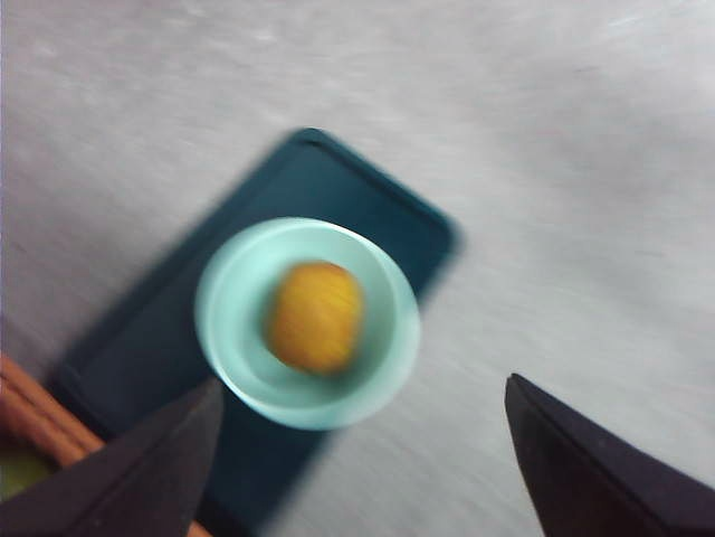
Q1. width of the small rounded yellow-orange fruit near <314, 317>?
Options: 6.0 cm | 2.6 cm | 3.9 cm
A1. 6.0 cm

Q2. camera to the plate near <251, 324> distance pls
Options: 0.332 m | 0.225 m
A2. 0.332 m

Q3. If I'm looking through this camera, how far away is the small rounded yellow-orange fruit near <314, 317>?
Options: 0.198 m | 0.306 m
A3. 0.306 m

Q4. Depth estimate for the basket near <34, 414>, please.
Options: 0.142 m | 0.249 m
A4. 0.249 m

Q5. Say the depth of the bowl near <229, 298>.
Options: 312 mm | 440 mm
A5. 312 mm

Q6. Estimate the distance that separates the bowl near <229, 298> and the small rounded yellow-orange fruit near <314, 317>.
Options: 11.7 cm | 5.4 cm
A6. 5.4 cm

